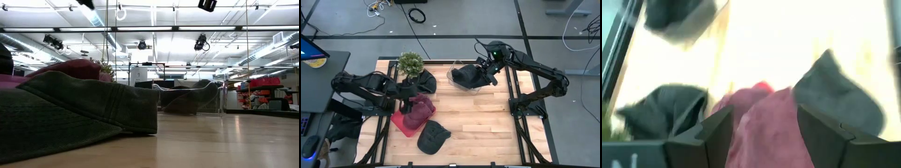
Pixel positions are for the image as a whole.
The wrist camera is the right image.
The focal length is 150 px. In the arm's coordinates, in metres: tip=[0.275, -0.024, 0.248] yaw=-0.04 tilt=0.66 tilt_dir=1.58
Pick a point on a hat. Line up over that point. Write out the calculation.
Hat: pixel (761, 126)
Spot straight below the gripper: (762, 124)
Gap right in the picture ≈ -0.003 m
Gap up in the picture ≈ -0.003 m
Picture right, in the arm's axes = (cos(yaw), sin(yaw)) = (cos(-0.04), sin(-0.04)) = (0.999, -0.040)
Picture up, in the arm's axes = (-sin(yaw), cos(yaw)) = (0.040, 0.999)
Move = gap right · picture right + gap up · picture up = -0.003 · (0.999, -0.040) + (-0.003) · (0.040, 0.999) = (-0.003, -0.003) m
Target = tip + move = (0.275, -0.024) + (-0.003, -0.003) = (0.272, -0.027) m
Distance to move = √((-0.003)² + (-0.003)²) = 0.004 m
Lined up before the move (within 0.02 m)? 0.004 < 0.02, so yes
